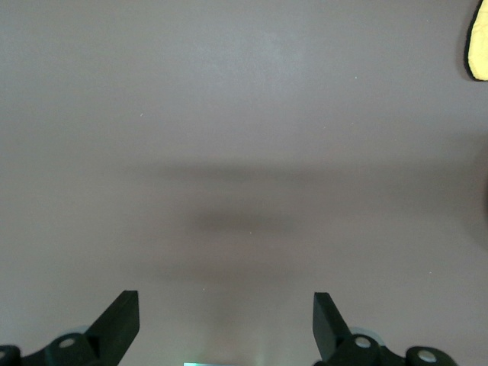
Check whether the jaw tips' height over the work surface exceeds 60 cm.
Nope.

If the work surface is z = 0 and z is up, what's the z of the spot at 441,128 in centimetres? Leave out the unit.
0.0

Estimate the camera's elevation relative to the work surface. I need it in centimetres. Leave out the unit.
52.4

